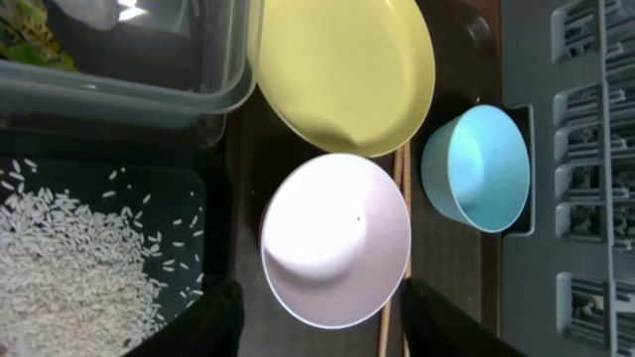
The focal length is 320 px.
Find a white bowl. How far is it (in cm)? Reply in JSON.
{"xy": [335, 221], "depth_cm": 27.3}
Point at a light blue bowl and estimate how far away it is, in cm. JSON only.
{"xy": [474, 160], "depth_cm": 35.0}
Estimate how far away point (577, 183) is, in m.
0.320
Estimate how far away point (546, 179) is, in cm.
34.3
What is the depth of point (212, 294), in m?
0.079
